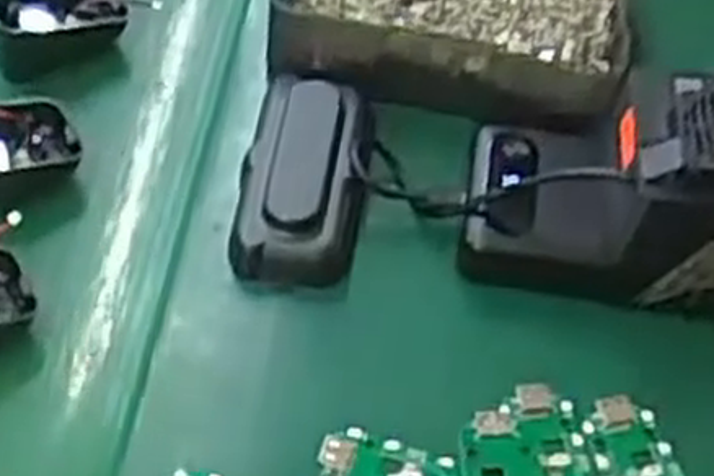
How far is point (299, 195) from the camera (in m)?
0.550
